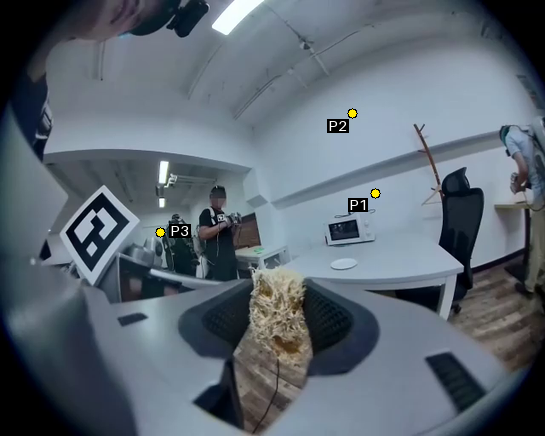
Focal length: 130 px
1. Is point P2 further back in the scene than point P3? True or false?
false
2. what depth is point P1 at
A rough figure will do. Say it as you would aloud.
one hundred twenty-one centimetres
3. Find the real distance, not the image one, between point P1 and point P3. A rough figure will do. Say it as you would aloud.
six hundred forty-three centimetres
